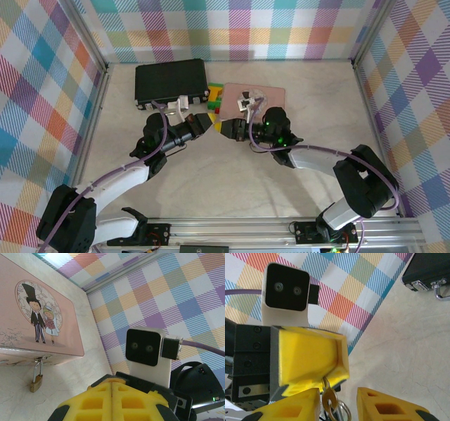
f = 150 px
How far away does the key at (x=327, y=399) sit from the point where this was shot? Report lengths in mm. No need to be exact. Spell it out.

ninety millimetres

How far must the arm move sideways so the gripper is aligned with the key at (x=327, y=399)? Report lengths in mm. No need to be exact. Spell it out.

left: six millimetres

